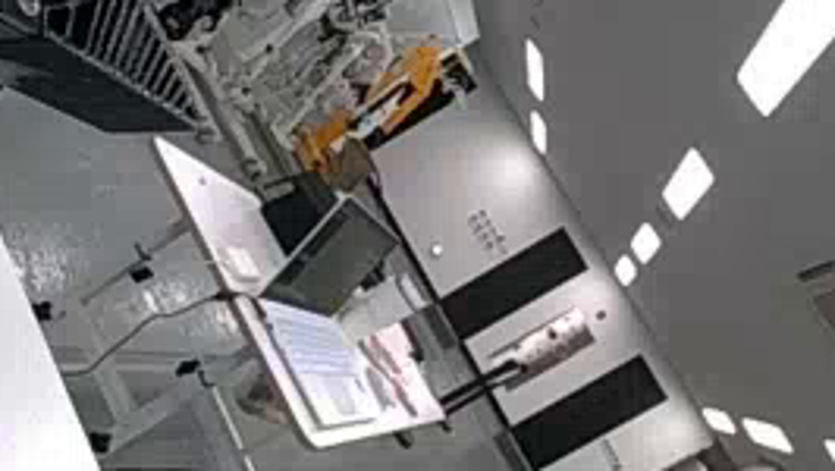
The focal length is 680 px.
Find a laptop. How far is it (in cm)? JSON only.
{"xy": [350, 243], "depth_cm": 125.0}
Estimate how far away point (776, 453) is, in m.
7.051
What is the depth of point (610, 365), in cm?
926.7
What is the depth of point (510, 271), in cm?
903.2
